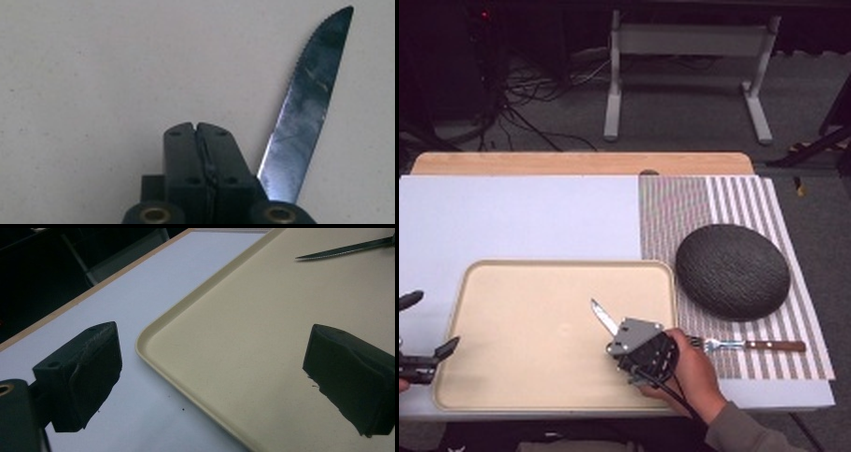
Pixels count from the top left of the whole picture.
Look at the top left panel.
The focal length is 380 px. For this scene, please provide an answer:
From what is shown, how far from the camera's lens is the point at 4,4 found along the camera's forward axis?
0.399 feet

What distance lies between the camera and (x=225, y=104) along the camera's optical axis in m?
0.13

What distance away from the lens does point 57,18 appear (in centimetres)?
12.5

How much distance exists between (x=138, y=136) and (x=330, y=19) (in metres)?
0.10

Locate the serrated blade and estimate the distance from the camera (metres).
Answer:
[309,109], 0.136 metres

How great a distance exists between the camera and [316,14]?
0.16m

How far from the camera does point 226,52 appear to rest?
138 millimetres

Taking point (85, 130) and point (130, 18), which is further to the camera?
point (130, 18)

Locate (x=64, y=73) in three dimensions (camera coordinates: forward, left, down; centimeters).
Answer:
(11.7, 4.2, -1.2)

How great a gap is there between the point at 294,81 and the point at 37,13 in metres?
0.09

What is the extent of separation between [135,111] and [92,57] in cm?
2.4

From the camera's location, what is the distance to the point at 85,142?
10.8 cm

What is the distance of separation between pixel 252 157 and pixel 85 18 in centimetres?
7.3

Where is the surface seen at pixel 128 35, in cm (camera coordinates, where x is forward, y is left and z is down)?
(13.0, 2.4, -2.7)

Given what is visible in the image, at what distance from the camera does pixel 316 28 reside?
15.6 cm

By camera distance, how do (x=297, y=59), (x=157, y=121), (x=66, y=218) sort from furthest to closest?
(x=297, y=59), (x=157, y=121), (x=66, y=218)

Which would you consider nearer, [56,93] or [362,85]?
[56,93]

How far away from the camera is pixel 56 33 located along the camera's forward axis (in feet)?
0.40
